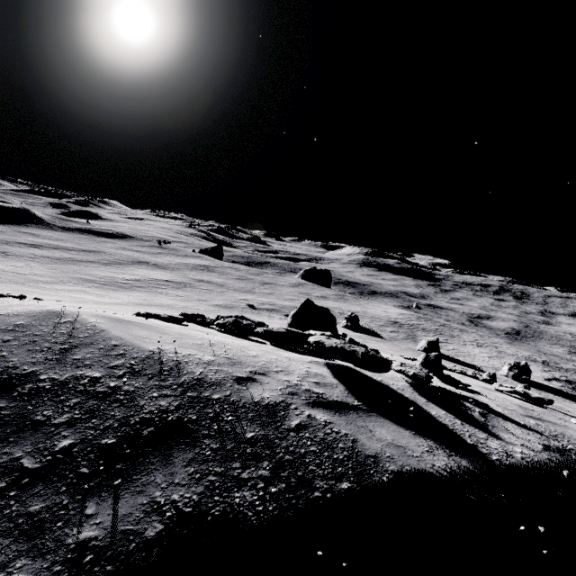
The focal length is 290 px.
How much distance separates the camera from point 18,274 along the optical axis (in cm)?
3844

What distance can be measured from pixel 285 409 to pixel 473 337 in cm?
6051

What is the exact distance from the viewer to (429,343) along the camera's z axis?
115 ft

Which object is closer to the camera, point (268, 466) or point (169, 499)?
point (169, 499)

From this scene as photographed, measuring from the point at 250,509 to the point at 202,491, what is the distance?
1.47ft

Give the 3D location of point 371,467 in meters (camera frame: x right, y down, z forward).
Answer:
(0.88, 1.90, 3.05)

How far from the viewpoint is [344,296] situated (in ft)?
260

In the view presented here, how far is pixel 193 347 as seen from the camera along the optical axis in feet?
16.2

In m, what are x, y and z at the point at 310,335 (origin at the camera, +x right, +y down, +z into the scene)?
(0.61, 1.27, 7.71)

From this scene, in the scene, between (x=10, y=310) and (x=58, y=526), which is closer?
(x=58, y=526)

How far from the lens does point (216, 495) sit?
2535mm

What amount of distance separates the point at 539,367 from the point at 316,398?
50.1m

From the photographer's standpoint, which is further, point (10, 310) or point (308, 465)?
point (10, 310)

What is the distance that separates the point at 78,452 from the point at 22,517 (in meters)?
0.57

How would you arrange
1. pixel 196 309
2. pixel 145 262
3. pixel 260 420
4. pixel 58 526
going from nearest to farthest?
pixel 58 526 → pixel 260 420 → pixel 196 309 → pixel 145 262

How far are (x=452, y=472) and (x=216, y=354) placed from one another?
3.65 metres

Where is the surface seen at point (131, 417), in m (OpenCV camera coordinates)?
(-1.72, 1.42, 3.17)

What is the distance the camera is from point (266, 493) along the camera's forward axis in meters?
2.62

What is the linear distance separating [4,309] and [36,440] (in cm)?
345

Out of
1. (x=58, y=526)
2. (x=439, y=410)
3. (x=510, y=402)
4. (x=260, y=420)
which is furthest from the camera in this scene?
(x=510, y=402)

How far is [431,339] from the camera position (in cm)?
3522

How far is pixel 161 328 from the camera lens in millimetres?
5570

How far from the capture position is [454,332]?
54.2 meters
